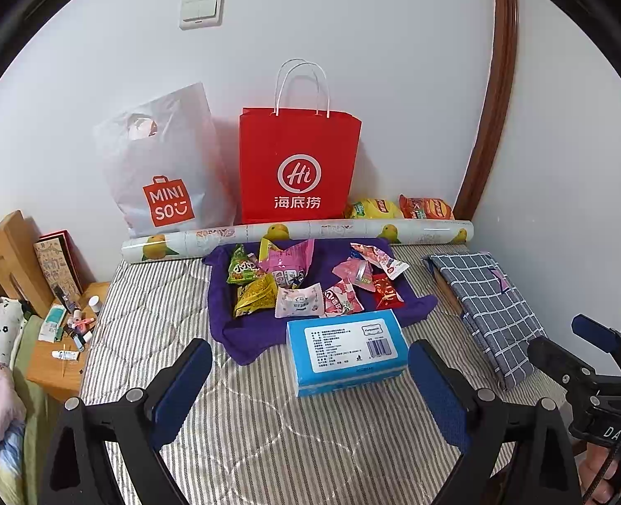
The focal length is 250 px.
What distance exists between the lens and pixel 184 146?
36.2 cm

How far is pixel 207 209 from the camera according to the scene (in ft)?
1.513

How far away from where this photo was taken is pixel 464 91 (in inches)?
20.62

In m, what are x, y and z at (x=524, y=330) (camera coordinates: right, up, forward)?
(0.464, -0.157, 0.382)

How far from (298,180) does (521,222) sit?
0.640 meters

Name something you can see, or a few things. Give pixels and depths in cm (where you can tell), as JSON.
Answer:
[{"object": "wooden bedside table", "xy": [55, 363]}, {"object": "light switch", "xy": [201, 10]}, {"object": "red Haidilao bag", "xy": [297, 165], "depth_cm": 46.9}, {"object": "MINISO bag", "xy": [165, 177], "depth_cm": 38.8}, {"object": "striped quilted mattress", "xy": [157, 314], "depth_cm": 37.3}]

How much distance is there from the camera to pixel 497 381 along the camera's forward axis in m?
0.315

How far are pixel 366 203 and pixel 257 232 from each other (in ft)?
0.970

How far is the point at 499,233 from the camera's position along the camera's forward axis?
0.637 metres

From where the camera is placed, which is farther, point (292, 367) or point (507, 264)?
point (507, 264)

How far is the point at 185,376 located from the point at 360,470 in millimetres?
281

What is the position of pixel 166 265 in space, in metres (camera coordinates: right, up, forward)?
(-0.299, -0.022, 0.466)

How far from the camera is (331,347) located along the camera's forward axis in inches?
11.84

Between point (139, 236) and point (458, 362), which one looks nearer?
point (458, 362)

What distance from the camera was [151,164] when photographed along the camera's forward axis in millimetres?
365

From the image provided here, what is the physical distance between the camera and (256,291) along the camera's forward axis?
375mm

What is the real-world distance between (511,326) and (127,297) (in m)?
0.772

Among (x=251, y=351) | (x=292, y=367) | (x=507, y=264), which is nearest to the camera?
(x=292, y=367)
